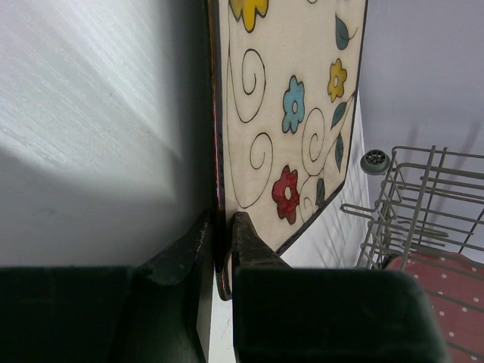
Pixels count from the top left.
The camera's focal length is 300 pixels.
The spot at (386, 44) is 1 inch above the counter.
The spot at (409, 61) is 2 inches above the counter.
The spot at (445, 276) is 5 inches above the counter.
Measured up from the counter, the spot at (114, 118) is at 0 inches.
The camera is 4 inches above the counter.
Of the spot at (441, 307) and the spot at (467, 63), the spot at (441, 307) is higher.
